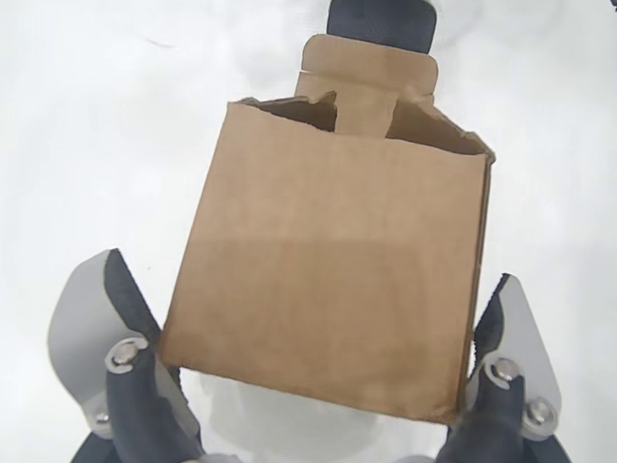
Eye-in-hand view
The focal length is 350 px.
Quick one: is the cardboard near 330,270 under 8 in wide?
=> yes
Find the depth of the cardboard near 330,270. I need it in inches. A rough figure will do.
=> 4
